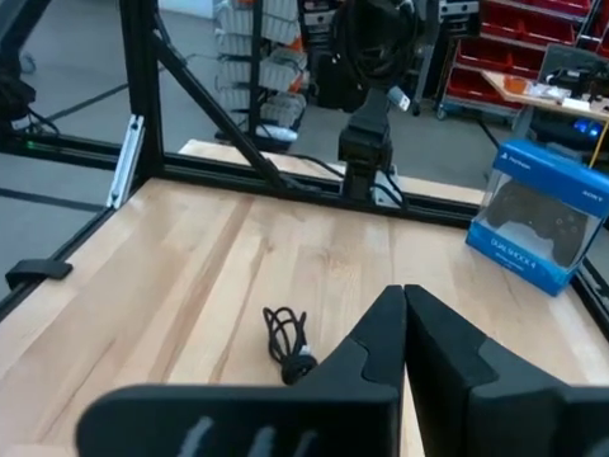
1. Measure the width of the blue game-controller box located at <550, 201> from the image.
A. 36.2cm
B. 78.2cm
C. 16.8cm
C. 16.8cm
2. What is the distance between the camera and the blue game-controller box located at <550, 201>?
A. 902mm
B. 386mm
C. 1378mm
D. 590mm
D. 590mm
